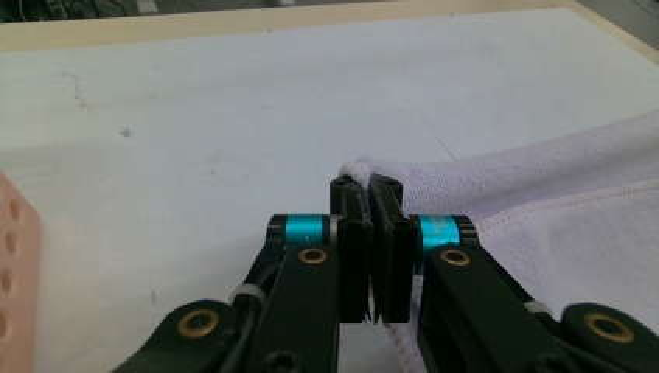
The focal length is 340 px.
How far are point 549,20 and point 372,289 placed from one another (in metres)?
0.467

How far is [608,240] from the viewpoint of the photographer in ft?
0.647

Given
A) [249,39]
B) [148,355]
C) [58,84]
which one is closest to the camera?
[148,355]

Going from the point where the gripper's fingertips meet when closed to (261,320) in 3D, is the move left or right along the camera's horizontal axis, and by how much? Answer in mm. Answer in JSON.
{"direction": "left", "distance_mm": 21}

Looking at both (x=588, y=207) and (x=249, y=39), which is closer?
(x=588, y=207)

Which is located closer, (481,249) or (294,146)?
(481,249)

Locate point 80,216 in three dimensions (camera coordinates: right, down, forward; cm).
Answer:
(-11.6, 1.5, 15.6)

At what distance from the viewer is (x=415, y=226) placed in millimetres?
79

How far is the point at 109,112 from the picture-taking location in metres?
0.198

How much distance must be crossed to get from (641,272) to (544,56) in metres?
0.242

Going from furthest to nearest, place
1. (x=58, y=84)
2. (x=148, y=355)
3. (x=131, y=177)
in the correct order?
(x=58, y=84)
(x=131, y=177)
(x=148, y=355)

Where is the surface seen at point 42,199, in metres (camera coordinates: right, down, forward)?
(-0.135, 0.007, 0.157)

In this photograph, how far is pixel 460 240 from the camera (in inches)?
3.17

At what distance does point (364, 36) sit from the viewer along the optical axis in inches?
11.90

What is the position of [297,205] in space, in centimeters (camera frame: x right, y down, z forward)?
(-1.6, 1.1, 18.0)

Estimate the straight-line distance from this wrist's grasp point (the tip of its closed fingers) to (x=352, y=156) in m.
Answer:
0.099

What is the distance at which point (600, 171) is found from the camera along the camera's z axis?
20.8 cm

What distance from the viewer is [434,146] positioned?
0.745 feet

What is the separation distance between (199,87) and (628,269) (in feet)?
0.925

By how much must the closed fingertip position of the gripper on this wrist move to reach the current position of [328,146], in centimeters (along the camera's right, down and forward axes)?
(-1.0, -3.1, 9.8)

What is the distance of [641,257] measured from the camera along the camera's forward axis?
0.195 metres

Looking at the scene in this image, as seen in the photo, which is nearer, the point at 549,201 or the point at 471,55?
the point at 549,201

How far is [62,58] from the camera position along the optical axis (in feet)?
0.719

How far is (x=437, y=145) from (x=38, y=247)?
0.223 meters

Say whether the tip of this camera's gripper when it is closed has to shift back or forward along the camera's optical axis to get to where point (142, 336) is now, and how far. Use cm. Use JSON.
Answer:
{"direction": "forward", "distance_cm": 1.9}

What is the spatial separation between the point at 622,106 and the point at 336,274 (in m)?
0.371

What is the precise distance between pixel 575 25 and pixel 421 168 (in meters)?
0.413
